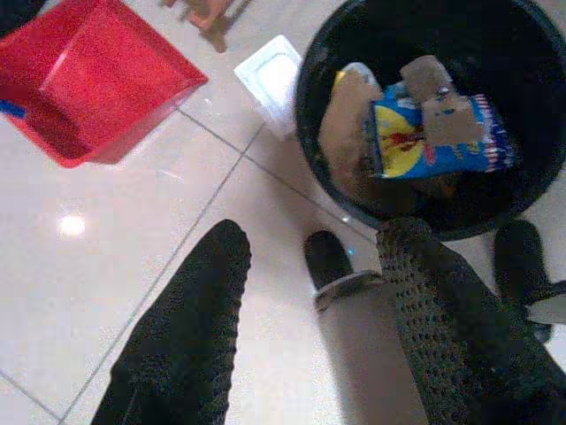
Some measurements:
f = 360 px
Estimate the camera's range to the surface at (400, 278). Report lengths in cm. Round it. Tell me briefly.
The depth at the surface at (400, 278) is 9 cm.

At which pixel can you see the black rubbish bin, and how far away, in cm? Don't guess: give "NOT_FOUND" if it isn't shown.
(305, 105), 37 cm

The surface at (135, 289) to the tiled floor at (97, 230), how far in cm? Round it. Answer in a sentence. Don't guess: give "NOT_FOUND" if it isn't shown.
Measured point to point, the surface at (135, 289) and the tiled floor at (97, 230) are 12 cm apart.

